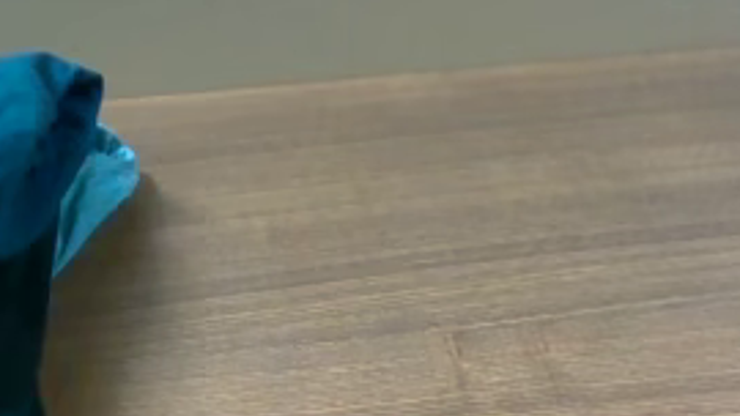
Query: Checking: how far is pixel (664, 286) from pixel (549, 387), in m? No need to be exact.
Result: 0.09m
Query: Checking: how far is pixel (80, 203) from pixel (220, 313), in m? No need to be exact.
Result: 0.09m
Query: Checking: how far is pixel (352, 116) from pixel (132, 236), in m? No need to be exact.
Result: 0.17m
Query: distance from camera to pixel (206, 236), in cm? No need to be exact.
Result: 46cm
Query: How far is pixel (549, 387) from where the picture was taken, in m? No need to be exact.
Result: 0.36m
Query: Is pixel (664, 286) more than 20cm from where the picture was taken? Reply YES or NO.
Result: YES
